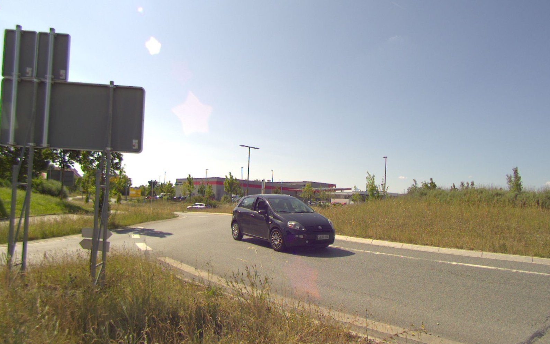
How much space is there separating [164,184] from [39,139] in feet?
255

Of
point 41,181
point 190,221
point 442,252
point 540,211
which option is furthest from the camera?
point 41,181

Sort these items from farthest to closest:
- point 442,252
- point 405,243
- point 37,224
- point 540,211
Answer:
point 540,211, point 37,224, point 405,243, point 442,252

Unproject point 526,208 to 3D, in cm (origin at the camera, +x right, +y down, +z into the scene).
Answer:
(961, 134, 1343)

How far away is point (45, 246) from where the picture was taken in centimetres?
854

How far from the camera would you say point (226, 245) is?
9253 mm

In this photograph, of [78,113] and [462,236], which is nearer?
[78,113]

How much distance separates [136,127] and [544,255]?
9.32 m

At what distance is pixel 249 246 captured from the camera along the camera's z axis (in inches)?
357

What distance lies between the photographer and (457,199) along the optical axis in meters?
15.3

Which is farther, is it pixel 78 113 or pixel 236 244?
pixel 236 244

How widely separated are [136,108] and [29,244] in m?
6.44

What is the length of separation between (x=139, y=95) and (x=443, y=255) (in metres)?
7.48

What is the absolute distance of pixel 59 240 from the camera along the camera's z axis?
9.72 m

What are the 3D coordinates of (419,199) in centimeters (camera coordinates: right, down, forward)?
(707, 133, 1699)

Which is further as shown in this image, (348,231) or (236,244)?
(348,231)

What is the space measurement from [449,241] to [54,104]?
33.5ft

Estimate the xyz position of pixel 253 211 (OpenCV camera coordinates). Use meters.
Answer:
(-0.64, 1.11, 9.95)

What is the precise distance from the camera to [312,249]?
8996 millimetres

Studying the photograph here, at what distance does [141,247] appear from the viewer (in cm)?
862

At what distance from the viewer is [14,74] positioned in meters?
4.44

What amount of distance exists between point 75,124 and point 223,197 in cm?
6882

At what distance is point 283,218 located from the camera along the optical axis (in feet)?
30.1
